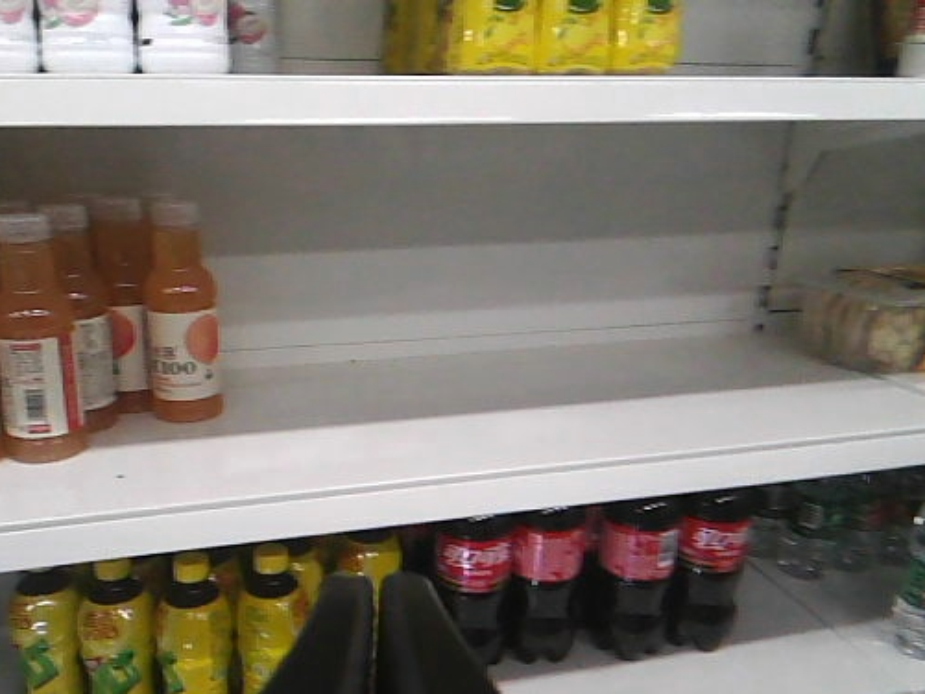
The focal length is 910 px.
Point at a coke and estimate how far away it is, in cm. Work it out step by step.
Pixel: (713, 539)
Edge pixels: (678, 562), (740, 573)
Apparent span = √((740 - 678)² + (573 - 562)²) = 63 px
Real span ≈ 6.9 cm
Depth = focal length · real span / apparent span = 910 · 6.9 / 63 = 99.7 cm
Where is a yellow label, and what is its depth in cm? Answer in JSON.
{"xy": [573, 26], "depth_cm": 71.8}
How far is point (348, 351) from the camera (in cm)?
102.6
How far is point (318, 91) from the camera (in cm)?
58.3
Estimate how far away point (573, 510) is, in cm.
94.8
